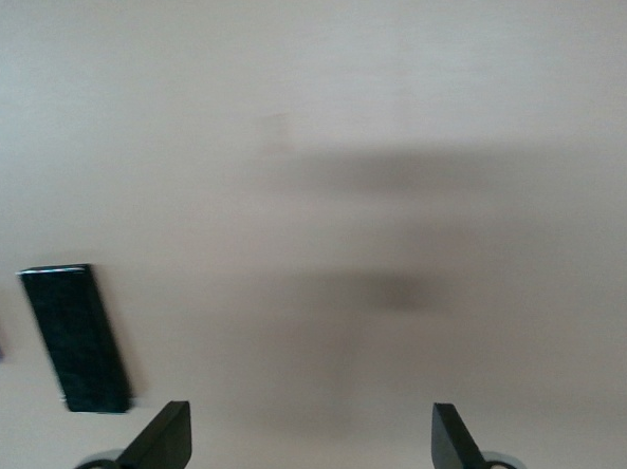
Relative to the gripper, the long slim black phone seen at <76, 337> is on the left.
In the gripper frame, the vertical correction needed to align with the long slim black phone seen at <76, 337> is 34 millimeters down.
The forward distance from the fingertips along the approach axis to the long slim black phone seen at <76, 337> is 222 millimeters.
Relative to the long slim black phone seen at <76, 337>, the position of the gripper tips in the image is lower.
